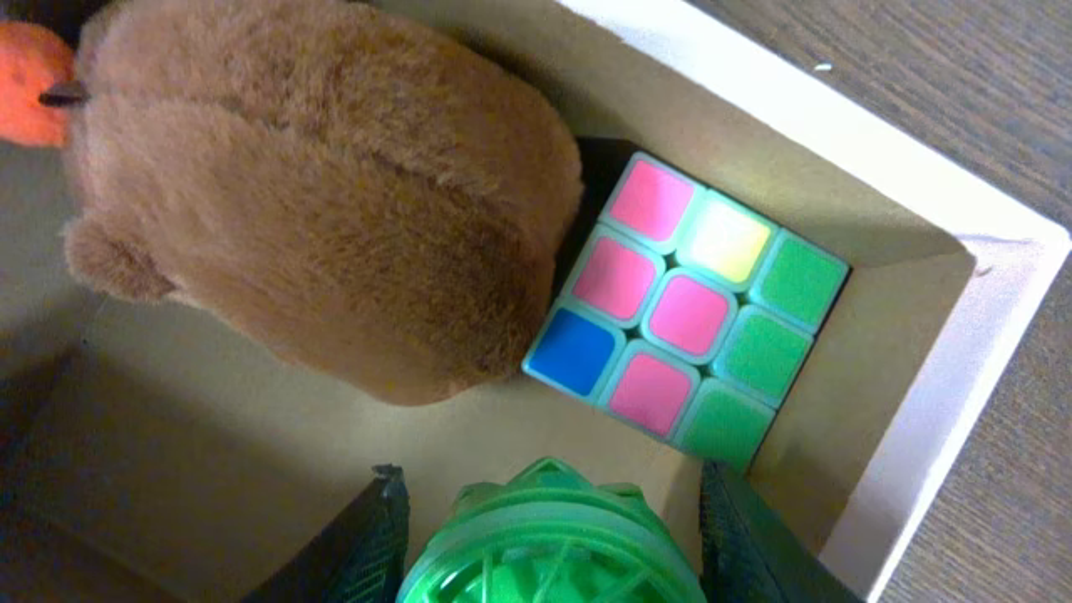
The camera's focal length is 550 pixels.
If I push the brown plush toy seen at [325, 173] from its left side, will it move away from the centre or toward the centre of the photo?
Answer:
toward the centre
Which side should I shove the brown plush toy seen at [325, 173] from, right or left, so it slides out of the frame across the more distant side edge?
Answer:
left
